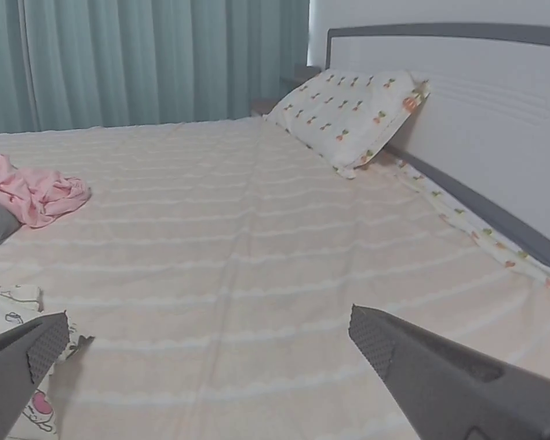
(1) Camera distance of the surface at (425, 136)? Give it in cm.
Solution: 92.6 cm
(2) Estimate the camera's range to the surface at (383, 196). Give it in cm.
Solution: 78.8 cm
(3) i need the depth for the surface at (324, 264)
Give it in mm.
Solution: 542 mm
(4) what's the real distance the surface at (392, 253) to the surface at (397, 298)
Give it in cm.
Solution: 11.6 cm
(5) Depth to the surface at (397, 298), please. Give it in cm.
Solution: 48.5 cm
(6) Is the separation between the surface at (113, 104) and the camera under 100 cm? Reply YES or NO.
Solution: NO
